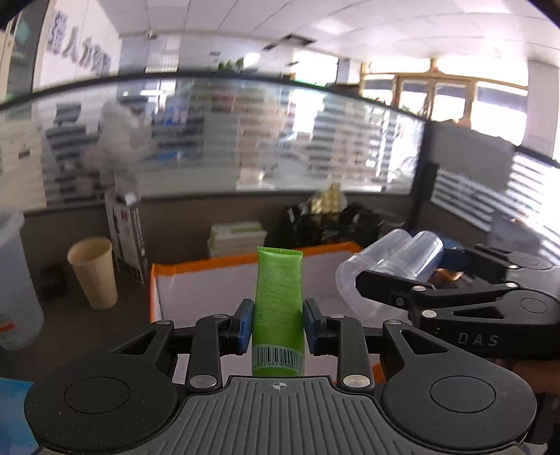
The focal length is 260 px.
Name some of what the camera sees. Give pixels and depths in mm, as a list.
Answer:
- green tube (278, 301): 131 mm
- orange box (245, 260): 328 mm

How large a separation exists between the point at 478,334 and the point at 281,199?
1.462ft

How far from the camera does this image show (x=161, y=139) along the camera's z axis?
37.4cm

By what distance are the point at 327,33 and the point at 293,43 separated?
968 mm

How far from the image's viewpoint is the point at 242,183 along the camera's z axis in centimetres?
46.6

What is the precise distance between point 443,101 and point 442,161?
4040mm

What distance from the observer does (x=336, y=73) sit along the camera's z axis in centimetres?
473.8

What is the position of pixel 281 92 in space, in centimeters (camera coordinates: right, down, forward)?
(0.0, -26.5, 41.0)

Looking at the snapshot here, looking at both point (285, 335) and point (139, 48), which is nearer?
point (285, 335)

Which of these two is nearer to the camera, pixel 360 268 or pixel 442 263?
pixel 360 268

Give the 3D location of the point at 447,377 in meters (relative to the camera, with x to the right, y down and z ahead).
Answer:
(0.045, 0.037, 0.053)

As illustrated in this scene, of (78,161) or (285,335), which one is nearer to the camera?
(285,335)

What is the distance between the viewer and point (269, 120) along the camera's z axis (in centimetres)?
42.9

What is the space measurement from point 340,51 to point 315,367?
18.429 ft

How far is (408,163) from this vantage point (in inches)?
23.60

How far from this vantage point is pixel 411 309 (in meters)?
0.12

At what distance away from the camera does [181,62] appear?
3657mm

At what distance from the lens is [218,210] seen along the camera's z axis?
1.519 feet
